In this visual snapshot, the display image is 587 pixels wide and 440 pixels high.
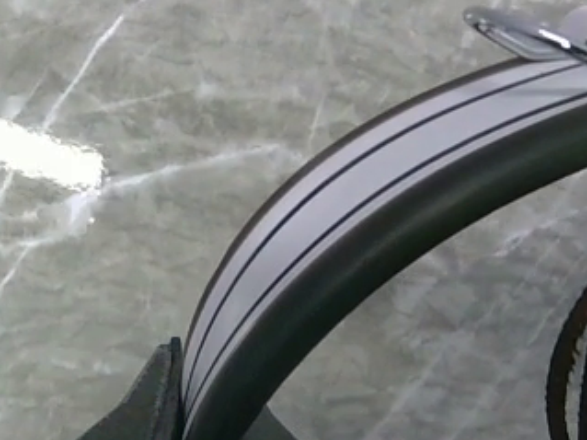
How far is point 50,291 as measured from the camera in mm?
264

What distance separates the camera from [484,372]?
31.2 cm

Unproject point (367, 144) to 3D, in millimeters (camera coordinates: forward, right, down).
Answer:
(105, 10, -11)

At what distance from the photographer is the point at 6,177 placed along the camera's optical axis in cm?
26.3

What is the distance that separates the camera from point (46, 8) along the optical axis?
270 millimetres

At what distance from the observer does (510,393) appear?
314 mm

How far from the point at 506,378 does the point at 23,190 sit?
21.5 cm

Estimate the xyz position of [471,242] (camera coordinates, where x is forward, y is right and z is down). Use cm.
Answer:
(31.3, 7.5, 1.0)

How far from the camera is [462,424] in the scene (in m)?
0.308

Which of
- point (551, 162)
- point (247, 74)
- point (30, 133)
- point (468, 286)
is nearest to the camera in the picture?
point (551, 162)

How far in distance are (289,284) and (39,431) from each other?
0.209m

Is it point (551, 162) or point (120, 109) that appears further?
point (120, 109)

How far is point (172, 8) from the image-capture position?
0.929ft

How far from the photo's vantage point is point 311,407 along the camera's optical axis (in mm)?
290

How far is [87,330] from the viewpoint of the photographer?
0.877 ft

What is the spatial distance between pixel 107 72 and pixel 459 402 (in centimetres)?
19.7

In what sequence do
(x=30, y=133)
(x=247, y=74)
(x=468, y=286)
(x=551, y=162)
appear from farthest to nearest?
(x=468, y=286) > (x=247, y=74) > (x=30, y=133) > (x=551, y=162)

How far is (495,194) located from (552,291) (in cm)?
25.4

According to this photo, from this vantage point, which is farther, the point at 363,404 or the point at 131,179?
the point at 363,404

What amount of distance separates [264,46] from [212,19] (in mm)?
23

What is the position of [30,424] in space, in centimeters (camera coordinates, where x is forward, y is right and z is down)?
(25.9, -9.9, 7.7)

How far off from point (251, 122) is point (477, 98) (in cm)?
19.5

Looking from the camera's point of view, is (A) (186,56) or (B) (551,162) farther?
(A) (186,56)
